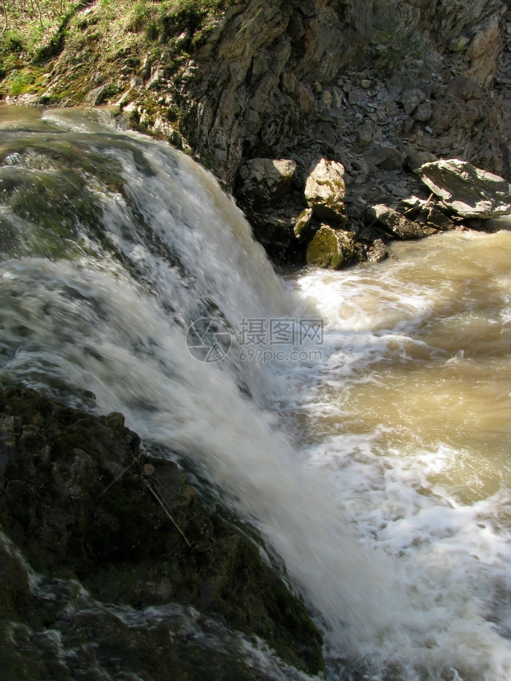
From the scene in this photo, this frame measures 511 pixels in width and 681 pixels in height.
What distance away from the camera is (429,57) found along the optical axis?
13.0 m

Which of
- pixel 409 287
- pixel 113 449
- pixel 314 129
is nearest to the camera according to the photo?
pixel 113 449

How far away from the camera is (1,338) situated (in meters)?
2.96

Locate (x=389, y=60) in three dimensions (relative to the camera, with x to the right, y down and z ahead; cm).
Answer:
(306, -639, 1229)

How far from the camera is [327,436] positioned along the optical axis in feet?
15.0

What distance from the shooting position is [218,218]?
6844 millimetres

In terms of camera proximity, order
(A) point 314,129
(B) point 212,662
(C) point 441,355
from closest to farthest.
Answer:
1. (B) point 212,662
2. (C) point 441,355
3. (A) point 314,129

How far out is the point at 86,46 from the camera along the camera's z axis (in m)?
9.32

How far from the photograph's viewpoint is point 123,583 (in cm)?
212

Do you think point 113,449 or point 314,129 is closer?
point 113,449

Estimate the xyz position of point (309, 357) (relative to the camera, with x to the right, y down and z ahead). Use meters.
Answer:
(0.60, 0.19, 5.98)

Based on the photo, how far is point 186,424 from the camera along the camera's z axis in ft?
11.1

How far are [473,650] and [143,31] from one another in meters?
9.20

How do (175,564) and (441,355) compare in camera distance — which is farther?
(441,355)

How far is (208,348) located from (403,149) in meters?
8.17

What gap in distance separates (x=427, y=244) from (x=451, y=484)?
5.99m

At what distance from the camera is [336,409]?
4953mm

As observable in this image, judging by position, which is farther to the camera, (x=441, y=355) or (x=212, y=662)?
(x=441, y=355)

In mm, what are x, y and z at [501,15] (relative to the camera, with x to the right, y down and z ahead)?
(6247, -8264, 13695)

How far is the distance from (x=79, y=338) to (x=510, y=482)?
10.5 ft

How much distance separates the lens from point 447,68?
13.0 m

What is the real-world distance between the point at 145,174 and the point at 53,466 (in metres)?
4.61

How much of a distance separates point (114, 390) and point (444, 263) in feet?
21.1
